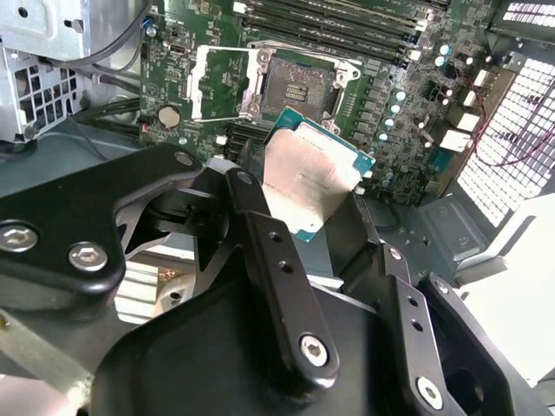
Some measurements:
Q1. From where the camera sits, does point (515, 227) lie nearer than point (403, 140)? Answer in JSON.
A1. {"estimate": true}

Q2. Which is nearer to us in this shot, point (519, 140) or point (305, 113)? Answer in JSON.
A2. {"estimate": "point (519, 140)"}

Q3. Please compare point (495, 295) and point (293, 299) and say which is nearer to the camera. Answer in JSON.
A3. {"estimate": "point (293, 299)"}

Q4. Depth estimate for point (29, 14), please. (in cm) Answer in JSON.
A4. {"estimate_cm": 21.8}

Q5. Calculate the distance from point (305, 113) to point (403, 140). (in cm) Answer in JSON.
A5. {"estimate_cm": 10.1}

